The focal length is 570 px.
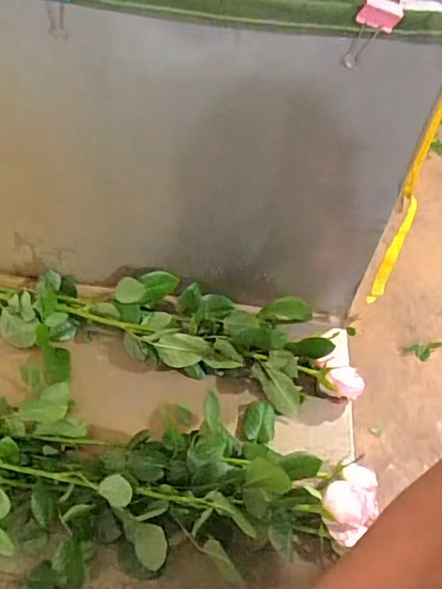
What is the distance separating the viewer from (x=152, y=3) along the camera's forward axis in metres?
0.480

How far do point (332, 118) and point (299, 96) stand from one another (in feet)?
0.142

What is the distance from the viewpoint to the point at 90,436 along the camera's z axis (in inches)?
24.80

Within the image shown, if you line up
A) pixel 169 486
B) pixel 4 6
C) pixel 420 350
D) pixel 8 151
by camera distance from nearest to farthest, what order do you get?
1. pixel 4 6
2. pixel 169 486
3. pixel 8 151
4. pixel 420 350

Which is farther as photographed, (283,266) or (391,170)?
(283,266)

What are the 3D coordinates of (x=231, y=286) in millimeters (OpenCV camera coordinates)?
(13, -8, 764)

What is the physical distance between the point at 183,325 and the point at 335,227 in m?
0.225

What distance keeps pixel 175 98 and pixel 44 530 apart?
45.2 cm

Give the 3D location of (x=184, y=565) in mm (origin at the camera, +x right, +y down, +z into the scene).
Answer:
(-37, 273, 549)

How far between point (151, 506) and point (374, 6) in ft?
1.605

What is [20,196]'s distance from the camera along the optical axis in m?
0.679

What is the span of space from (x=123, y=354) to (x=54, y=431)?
13.9 centimetres

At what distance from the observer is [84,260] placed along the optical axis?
2.440ft

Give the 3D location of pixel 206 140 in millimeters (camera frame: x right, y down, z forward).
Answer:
(-16, -161, 611)

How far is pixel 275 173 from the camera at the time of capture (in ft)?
2.103

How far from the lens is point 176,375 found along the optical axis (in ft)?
2.289

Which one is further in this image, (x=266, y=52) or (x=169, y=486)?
(x=169, y=486)

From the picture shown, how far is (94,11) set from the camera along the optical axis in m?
0.491

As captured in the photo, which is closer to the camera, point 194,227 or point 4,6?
point 4,6

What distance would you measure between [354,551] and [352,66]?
1.319 ft

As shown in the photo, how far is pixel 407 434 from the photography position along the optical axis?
1543 mm

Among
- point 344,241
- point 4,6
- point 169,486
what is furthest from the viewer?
point 344,241

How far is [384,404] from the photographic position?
156.8cm
